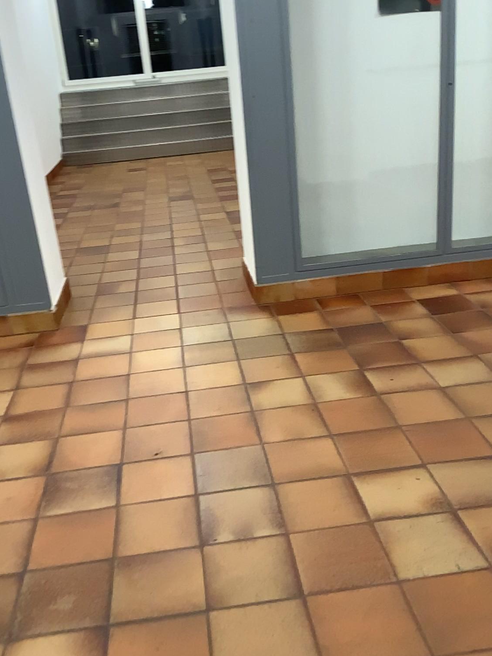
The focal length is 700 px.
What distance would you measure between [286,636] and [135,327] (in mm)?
2206

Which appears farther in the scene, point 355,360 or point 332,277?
point 332,277

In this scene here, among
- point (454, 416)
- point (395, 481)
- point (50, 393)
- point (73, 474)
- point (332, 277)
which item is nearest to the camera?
point (395, 481)

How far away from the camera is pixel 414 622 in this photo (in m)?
1.72

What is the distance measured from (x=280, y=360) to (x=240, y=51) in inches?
60.5

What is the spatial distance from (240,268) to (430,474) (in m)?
2.41

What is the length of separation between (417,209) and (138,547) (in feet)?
9.32

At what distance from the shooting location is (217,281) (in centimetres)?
425

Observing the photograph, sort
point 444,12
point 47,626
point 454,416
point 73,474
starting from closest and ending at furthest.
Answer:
point 47,626, point 73,474, point 454,416, point 444,12

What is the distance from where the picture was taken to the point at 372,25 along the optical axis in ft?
12.5

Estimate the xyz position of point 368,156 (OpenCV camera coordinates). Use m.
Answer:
(0.72, -1.01, 4.06)

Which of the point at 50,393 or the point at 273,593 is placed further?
the point at 50,393

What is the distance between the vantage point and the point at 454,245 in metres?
4.24

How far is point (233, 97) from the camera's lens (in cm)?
349

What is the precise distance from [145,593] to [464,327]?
81.4 inches

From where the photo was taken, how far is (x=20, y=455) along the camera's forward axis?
8.44ft

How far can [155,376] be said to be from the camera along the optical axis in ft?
10.2

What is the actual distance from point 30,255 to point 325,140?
5.86 feet

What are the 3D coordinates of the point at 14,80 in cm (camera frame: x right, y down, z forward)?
(-119, -127, 351)

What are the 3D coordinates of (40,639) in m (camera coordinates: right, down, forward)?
(-0.51, 0.78, 1.76)

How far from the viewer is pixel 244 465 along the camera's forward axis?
2.41 m

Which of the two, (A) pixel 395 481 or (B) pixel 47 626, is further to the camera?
(A) pixel 395 481

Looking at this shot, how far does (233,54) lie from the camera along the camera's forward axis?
11.0ft
